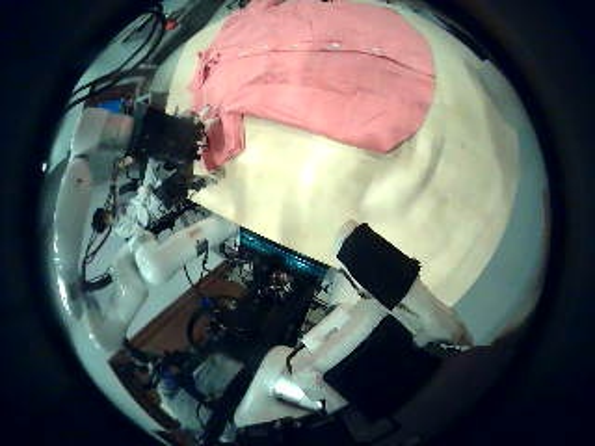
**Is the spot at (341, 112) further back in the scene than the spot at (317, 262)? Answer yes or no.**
No

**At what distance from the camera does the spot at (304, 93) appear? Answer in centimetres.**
It's roughly 20.5 cm from the lens.

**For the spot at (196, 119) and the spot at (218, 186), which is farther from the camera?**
The spot at (218, 186) is more distant.

